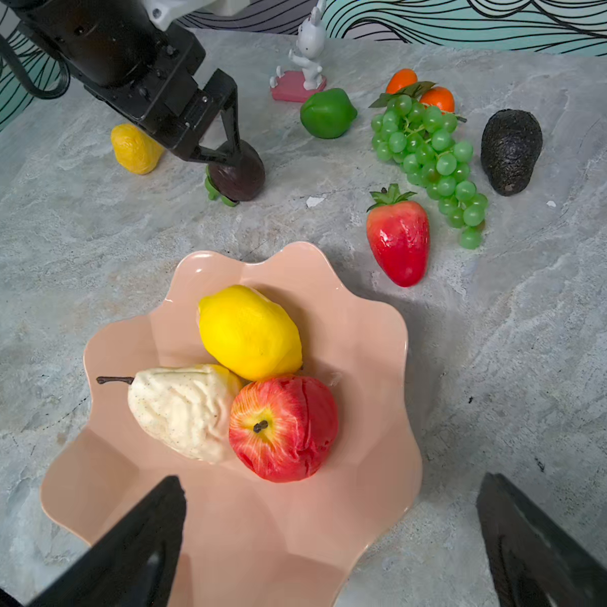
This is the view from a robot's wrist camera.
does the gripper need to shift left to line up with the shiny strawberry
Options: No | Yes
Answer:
No
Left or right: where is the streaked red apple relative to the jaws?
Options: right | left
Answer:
left
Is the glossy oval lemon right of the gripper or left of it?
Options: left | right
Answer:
left
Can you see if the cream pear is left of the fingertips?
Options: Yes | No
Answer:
Yes
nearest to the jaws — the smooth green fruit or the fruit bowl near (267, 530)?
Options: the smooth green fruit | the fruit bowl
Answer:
the fruit bowl
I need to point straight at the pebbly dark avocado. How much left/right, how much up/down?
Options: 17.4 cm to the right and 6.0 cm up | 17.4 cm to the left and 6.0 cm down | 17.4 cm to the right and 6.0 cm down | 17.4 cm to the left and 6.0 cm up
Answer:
17.4 cm to the right and 6.0 cm up
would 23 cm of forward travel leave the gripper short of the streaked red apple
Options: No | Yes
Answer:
No
